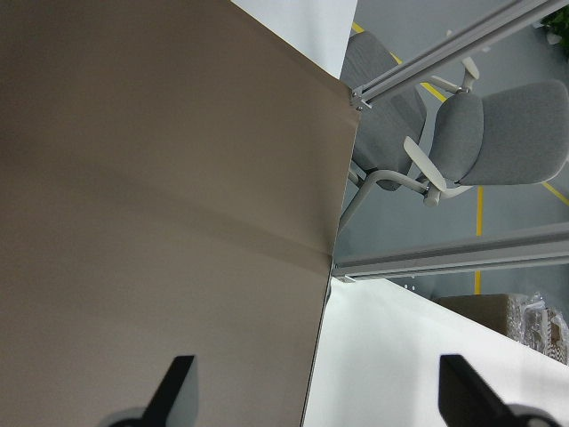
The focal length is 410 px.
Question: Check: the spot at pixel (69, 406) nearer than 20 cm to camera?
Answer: no

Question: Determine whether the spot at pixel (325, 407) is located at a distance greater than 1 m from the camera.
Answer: no

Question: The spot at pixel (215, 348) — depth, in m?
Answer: 0.479 m

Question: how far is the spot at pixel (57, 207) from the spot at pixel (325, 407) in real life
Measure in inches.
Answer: 16.6 in

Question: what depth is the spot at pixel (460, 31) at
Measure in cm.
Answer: 55.3 cm

